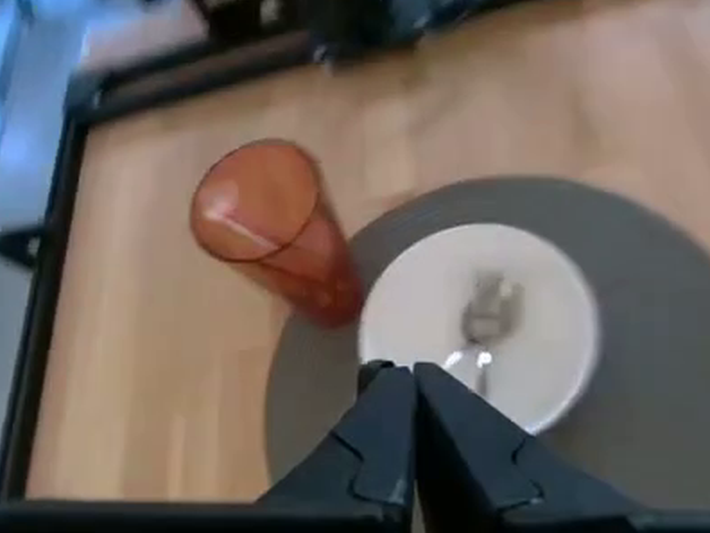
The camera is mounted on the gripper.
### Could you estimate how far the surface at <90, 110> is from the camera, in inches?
28.0 in

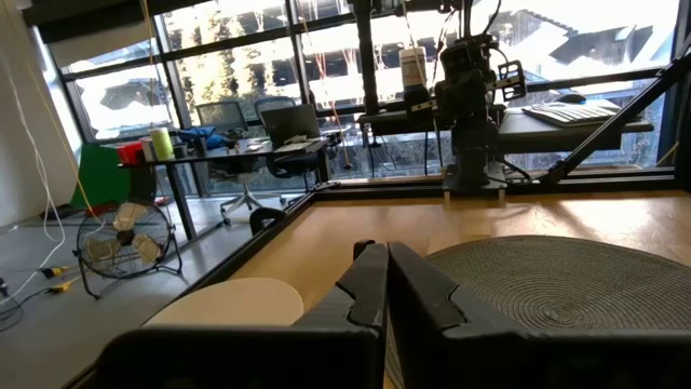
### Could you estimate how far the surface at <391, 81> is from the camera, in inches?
106.3 in

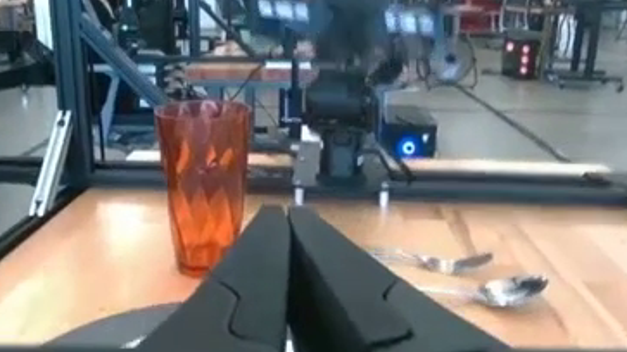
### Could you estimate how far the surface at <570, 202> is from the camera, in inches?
25.8 in

